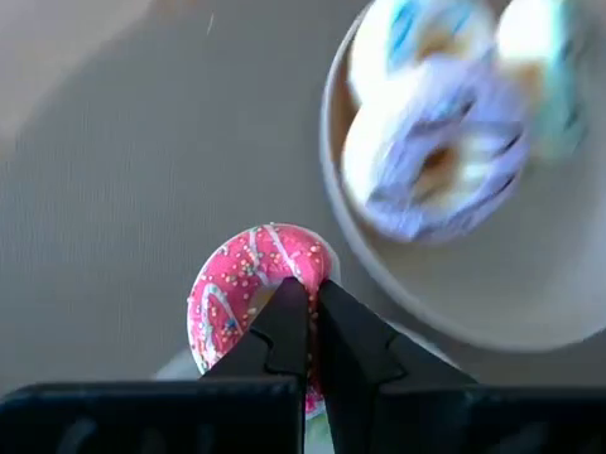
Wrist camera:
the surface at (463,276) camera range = 8.7 in
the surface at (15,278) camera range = 6.9 in
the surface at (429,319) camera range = 7.3 in
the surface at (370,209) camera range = 7.1 in
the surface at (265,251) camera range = 4.3 in
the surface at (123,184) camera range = 7.6 in
